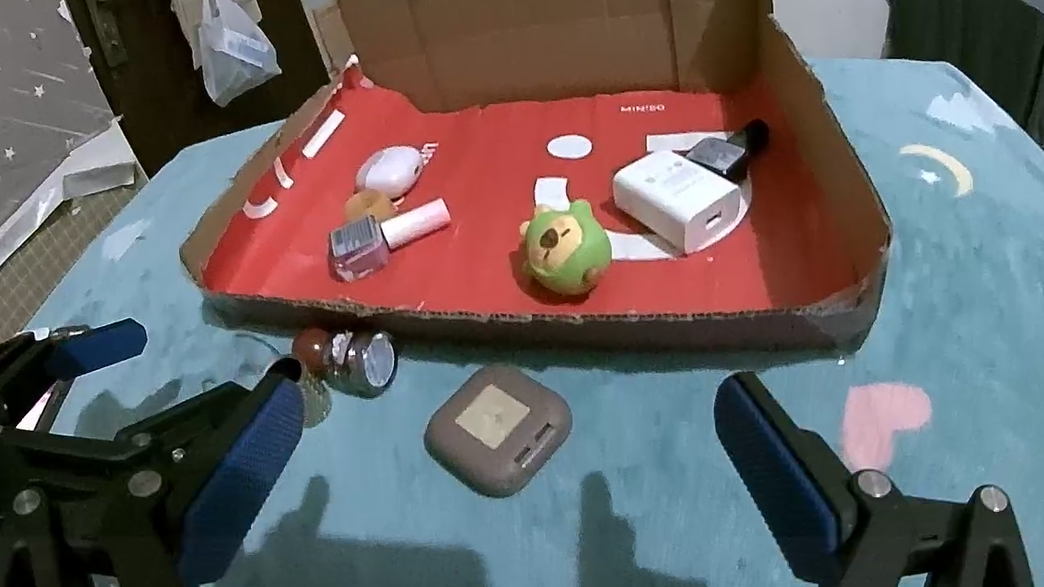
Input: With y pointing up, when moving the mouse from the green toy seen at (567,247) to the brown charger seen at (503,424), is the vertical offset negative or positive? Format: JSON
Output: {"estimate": "negative"}
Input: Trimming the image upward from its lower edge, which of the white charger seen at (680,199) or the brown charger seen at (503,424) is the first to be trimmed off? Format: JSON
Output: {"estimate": "the brown charger"}
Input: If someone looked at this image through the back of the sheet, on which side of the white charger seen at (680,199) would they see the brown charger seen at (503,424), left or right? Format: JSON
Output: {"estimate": "right"}
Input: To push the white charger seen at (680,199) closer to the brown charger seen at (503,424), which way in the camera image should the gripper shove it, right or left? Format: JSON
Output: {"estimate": "left"}
